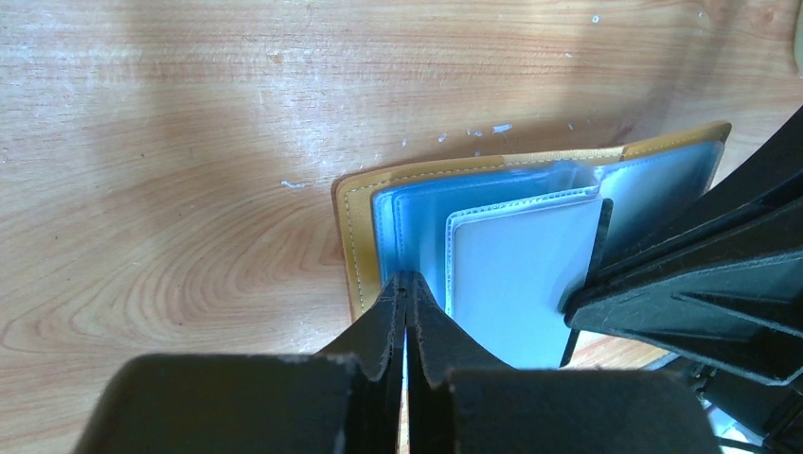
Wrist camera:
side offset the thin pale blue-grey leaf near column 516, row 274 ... 0.038 metres right
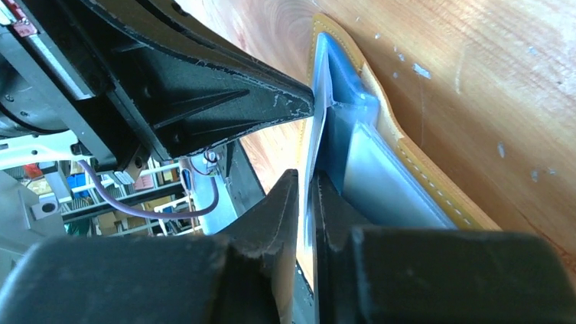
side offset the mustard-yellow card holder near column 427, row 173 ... 0.045 metres right
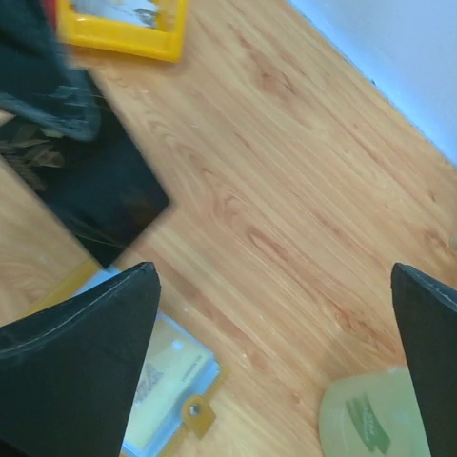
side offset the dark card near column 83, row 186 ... 0.080 metres left
